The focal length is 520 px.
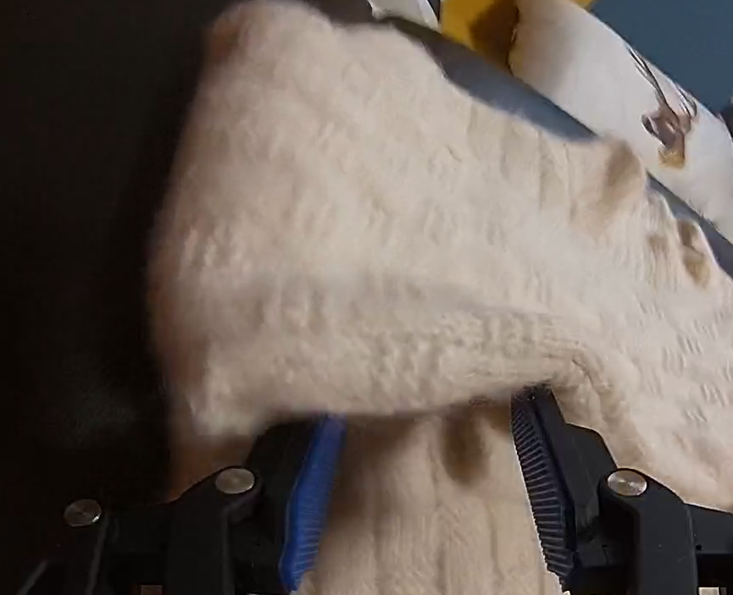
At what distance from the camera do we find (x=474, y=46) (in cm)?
70.3

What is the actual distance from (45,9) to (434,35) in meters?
0.230

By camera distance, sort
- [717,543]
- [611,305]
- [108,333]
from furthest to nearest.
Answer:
1. [611,305]
2. [108,333]
3. [717,543]

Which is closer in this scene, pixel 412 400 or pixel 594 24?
pixel 412 400

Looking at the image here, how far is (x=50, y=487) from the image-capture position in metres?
0.108

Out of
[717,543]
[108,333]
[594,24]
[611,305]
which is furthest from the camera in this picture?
[594,24]

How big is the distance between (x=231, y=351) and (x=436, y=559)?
0.260ft

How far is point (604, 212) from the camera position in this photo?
0.246 metres

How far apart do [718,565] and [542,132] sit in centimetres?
22.7

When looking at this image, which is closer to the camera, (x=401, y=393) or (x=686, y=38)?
(x=401, y=393)

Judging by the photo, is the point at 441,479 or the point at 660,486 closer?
the point at 660,486

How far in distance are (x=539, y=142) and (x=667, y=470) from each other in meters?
0.165

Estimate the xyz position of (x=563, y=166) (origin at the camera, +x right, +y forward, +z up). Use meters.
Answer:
(0.098, 0.242, 0.065)

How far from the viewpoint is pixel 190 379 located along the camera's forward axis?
100 millimetres

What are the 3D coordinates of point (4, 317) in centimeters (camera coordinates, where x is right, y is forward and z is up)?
(-10.3, 12.2, -0.8)

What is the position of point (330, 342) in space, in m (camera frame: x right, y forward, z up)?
(-0.007, 0.103, -0.009)

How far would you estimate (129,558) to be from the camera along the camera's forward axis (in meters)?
0.071

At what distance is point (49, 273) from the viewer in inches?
5.30

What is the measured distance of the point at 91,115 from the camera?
6.45 inches

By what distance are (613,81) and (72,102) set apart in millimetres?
667

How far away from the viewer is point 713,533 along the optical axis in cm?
6.7

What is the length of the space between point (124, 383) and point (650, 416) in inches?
7.65

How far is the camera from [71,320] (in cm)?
13.2
